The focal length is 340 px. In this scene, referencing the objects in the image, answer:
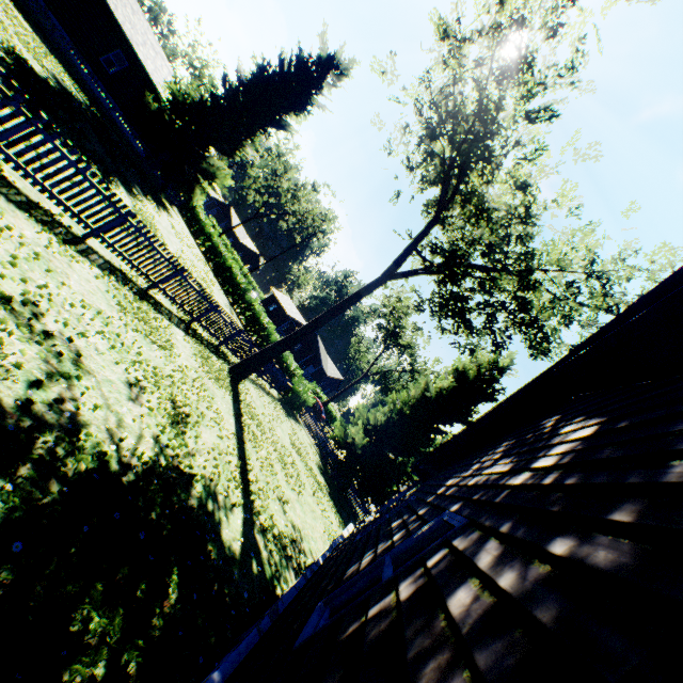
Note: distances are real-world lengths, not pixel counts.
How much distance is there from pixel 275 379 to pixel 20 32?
20.6 m

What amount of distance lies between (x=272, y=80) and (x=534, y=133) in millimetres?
21478

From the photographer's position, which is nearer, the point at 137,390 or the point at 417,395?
the point at 137,390

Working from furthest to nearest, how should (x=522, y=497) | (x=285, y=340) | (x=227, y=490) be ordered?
1. (x=285, y=340)
2. (x=227, y=490)
3. (x=522, y=497)

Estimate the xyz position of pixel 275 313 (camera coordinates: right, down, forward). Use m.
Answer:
(-12.48, -5.38, 64.94)

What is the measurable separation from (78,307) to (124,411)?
7.78 feet

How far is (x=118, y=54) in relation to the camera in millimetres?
30016

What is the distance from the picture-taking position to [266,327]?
98.1 feet

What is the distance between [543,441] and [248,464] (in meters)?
8.51

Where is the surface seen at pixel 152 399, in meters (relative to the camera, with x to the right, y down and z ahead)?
(-3.93, 1.21, 7.09)

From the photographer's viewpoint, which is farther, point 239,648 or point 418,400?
point 418,400

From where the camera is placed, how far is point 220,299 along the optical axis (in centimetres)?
2572

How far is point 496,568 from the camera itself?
1558mm

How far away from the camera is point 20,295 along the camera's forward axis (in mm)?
5199

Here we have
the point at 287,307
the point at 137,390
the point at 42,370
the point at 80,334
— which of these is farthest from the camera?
the point at 287,307

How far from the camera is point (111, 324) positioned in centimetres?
736

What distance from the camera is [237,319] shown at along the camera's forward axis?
2814cm

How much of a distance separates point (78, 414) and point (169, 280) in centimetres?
718

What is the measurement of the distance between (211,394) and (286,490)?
452 cm

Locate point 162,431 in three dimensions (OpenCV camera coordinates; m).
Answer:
(-3.48, 1.76, 6.65)

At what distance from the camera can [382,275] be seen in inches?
633

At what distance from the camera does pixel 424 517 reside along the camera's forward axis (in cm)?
423

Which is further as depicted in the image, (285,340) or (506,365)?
(506,365)
